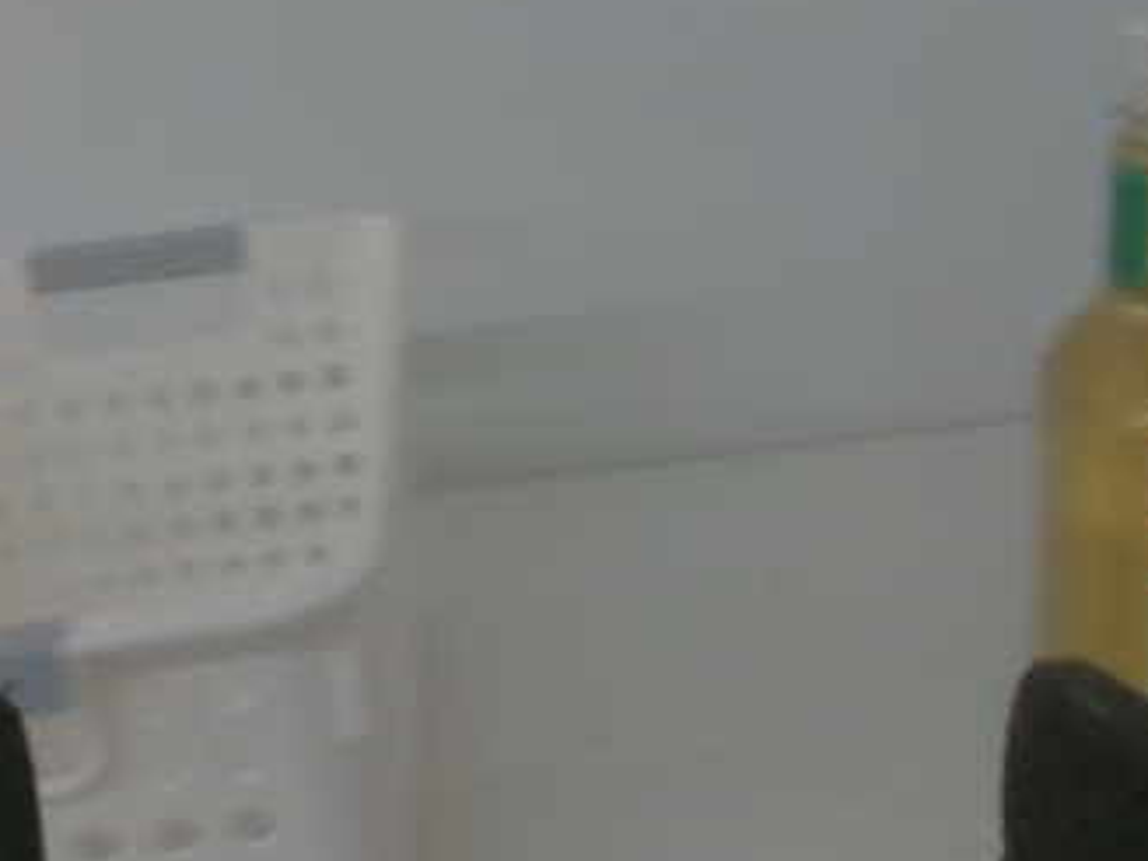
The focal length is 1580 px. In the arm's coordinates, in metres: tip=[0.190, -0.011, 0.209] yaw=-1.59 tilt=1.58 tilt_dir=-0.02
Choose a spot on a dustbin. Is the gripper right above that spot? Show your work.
Dustbin: at (194, 418)
Spot straight below the gripper: below the image
Offset right in the image ≈ -0.112 m
Offset up in the image ≈ 0.402 m
Image right, in the arm's axes = (cos(yaw), sin(yaw)) = (cos(-1.59), sin(-1.59)) = (-0.019, -1.000)
Image up, in the arm's axes = (-sin(yaw), cos(yaw)) = (1.000, -0.019)
Move = offset right × image right + offset up × image up = -0.112 × (-0.019, -1.000) + 0.402 × (1.000, -0.019) = (0.404, 0.104) m
Target = tip + move = (0.190, -0.011) + (0.404, 0.104) = (0.594, 0.093) m
Length of the move = √(0.404² + 0.104²) = 0.417 m
Lined up (within 0.02 m)? 0.417 ≥ 0.02, so no
